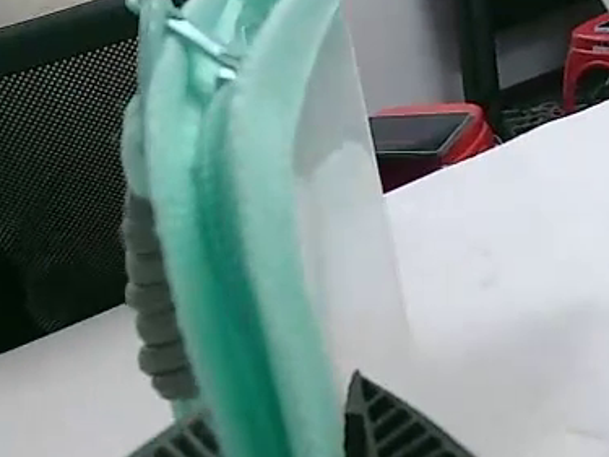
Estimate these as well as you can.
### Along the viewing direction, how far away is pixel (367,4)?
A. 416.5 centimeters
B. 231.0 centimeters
B

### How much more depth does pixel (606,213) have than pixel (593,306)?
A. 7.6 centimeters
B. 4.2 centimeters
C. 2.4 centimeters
A

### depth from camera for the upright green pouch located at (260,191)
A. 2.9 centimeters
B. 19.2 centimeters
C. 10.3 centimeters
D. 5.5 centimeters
C

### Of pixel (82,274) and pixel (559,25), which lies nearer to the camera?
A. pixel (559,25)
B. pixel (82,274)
B

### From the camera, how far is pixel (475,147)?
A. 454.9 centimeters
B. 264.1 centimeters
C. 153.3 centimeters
C

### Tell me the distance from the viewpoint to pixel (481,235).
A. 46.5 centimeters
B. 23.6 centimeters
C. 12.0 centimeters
A

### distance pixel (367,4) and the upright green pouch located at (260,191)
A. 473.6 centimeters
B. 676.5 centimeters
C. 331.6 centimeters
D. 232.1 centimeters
D

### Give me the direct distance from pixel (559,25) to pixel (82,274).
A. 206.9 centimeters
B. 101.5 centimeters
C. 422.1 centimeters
A

